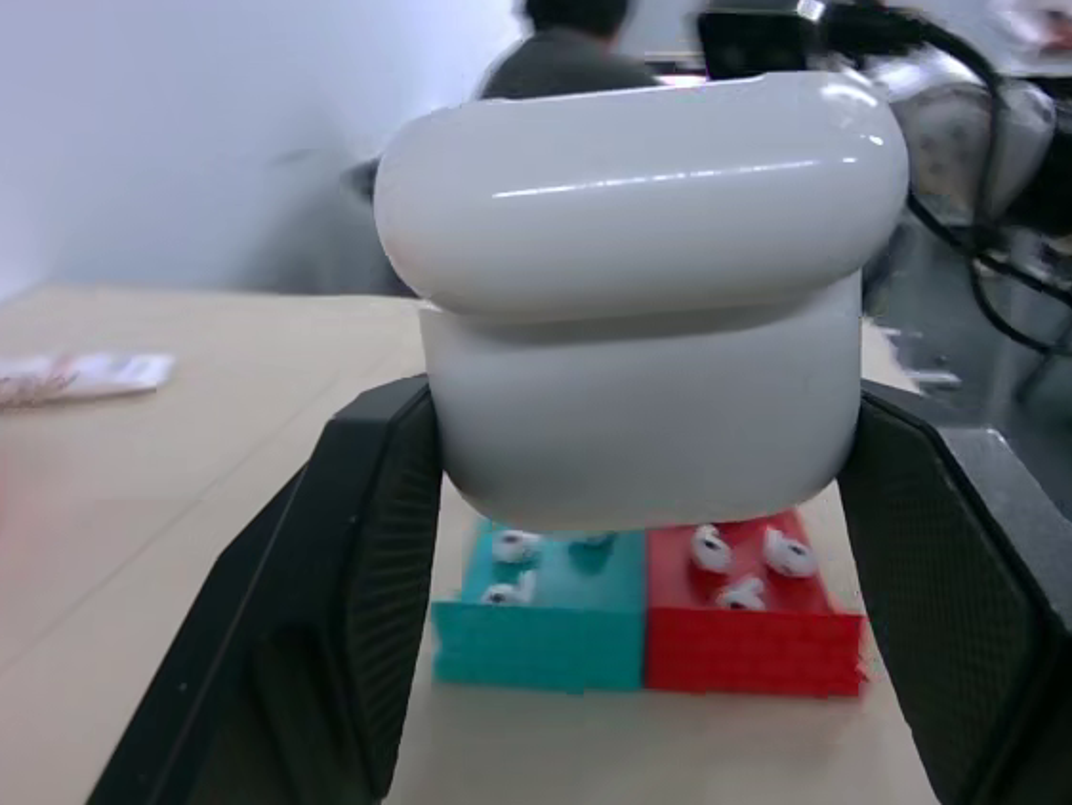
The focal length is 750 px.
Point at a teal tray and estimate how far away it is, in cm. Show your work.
Pixel: (577, 641)
Opposite edges: (443, 602), (645, 615)
Apparent span = sqrt((645 - 443)^2 + (615 - 602)^2) = 202 px
Physical span: about 7.2 cm
Distance = focal length * physical span / apparent span = 750 * 7.2 / 202 = 26.7 cm
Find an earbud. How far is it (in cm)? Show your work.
Pixel: (788, 557)
Opposite edges: (763, 543), (815, 572)
Apparent span = sqrt((815 - 763)^2 + (572 - 543)^2) = 60 px
Physical span: about 2.5 cm
Distance = focal length * physical span / apparent span = 750 * 2.5 / 60 = 31.2 cm
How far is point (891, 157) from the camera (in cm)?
7.6
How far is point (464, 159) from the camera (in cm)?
7.6
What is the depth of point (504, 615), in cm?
26.7
